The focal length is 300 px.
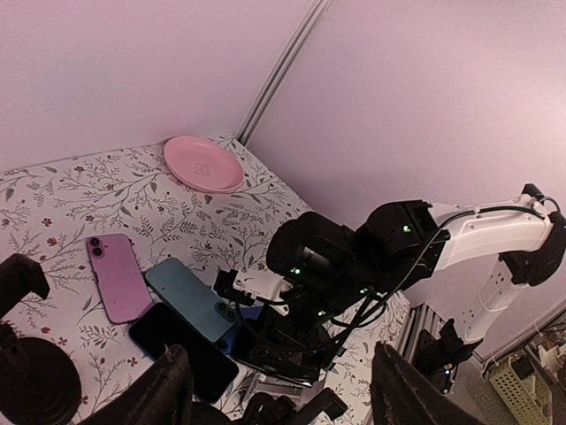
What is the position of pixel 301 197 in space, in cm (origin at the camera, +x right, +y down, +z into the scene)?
(6.2, -3.1, 87.6)

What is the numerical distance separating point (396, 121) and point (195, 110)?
1.612 ft

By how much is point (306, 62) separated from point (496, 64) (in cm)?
49.5

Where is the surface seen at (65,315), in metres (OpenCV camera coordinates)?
(-0.271, 0.136, 0.300)

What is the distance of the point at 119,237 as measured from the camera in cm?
42.5

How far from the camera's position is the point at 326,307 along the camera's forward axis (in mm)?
327

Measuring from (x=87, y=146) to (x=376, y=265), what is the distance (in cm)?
55.4

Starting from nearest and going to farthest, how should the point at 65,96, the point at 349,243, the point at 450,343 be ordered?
the point at 349,243
the point at 65,96
the point at 450,343

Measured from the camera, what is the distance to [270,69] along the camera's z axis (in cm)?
78.2

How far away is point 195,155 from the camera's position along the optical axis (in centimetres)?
70.1

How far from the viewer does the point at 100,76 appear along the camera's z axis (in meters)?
0.425

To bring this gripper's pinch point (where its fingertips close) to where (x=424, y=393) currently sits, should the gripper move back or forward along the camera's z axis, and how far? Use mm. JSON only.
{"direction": "back", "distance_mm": 33}

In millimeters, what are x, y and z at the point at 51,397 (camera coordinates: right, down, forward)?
(-243, 202, 213)

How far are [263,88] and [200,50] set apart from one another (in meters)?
0.296

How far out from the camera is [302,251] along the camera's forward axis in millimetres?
274

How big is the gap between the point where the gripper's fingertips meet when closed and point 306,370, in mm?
357

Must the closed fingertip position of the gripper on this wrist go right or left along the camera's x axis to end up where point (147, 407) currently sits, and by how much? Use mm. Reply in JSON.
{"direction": "left", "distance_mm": 33}

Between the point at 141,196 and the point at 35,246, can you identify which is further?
the point at 141,196

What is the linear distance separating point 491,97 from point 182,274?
73.0 cm

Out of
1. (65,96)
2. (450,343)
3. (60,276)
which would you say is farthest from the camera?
(450,343)

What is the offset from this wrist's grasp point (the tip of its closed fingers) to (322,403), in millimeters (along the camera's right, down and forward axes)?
(28, 77, 76)

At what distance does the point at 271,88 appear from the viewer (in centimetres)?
82.1

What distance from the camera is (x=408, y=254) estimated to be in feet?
0.862

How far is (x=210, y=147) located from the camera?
0.735 metres

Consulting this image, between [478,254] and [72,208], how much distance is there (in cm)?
58.1

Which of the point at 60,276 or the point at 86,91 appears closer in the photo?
the point at 60,276

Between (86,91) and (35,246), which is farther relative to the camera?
(86,91)
